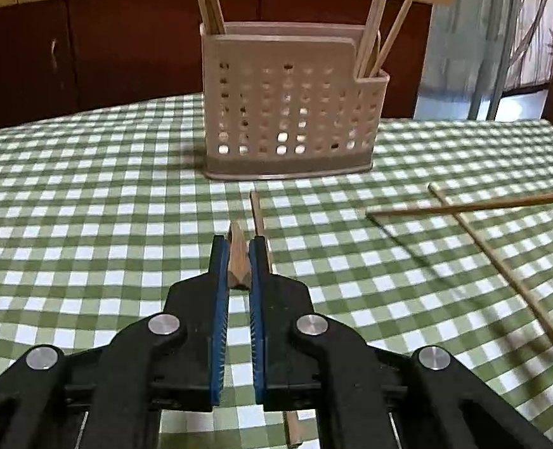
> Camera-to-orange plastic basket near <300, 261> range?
Not visible
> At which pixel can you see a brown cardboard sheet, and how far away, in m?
Not in this picture
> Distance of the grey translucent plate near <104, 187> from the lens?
Not in view
